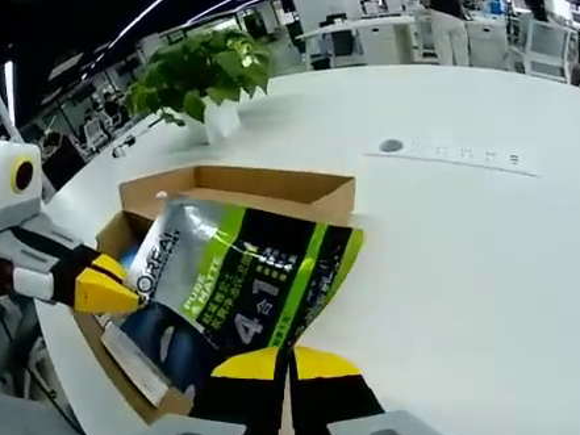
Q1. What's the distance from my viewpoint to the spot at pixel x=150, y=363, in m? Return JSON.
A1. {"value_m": 0.19}

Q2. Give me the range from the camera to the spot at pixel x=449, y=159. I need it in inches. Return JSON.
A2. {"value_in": 14}

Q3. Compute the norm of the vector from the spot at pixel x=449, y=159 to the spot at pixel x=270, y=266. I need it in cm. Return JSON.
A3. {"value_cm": 35}

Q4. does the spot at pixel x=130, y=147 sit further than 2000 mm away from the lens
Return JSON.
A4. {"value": false}

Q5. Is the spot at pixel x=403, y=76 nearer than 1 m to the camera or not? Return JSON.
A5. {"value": true}

